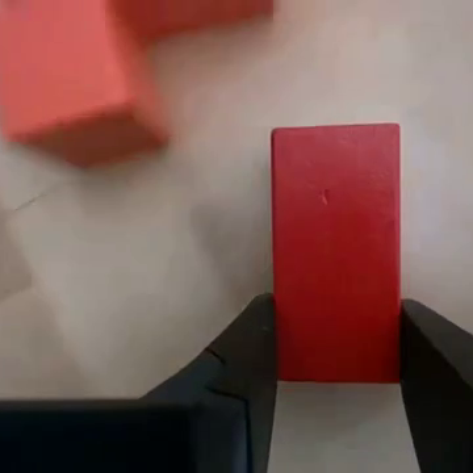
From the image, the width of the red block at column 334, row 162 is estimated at 2.9 centimetres.
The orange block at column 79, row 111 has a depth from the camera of 9.3 centimetres.
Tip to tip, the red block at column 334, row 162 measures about 5.9 centimetres.
